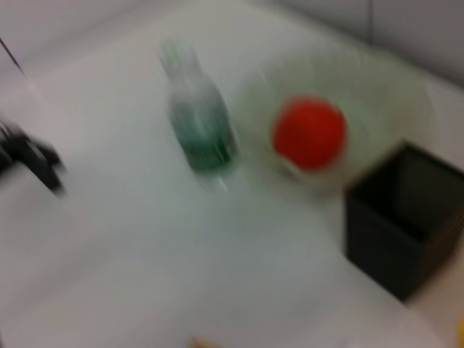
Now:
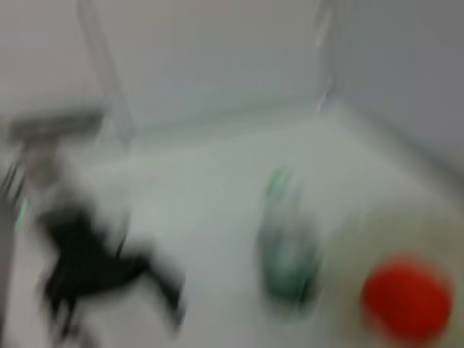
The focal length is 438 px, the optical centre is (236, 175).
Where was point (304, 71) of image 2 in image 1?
out of view
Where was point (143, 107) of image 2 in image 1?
[18, 17]
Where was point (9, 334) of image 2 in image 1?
out of view
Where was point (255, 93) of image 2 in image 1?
out of view
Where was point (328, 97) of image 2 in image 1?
out of view
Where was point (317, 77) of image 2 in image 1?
out of view
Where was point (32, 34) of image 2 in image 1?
out of view
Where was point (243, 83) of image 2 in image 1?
out of view
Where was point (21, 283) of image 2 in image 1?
out of view
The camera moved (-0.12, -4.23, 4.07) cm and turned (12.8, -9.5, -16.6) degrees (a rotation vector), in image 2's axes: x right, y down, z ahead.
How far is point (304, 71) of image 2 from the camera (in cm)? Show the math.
In image 1: out of view, so can't triangulate
Depth ≈ 87.0 cm
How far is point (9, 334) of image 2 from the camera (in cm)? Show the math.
In image 1: out of view, so can't triangulate
Depth ≈ 50.0 cm
